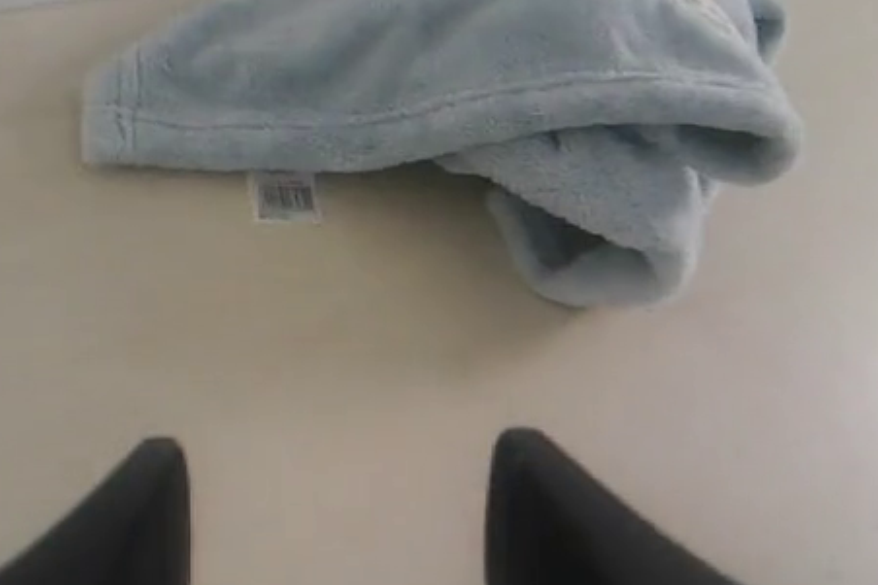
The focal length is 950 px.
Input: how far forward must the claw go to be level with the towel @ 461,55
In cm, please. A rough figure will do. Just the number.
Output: 28
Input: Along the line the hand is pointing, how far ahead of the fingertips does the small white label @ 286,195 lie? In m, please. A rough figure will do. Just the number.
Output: 0.28
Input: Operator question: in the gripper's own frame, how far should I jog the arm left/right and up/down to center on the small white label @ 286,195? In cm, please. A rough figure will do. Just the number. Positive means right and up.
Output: (-2, -3)
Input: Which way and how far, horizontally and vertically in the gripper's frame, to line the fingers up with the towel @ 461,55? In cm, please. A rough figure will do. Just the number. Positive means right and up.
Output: (5, 3)
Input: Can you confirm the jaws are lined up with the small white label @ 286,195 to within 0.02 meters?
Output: No
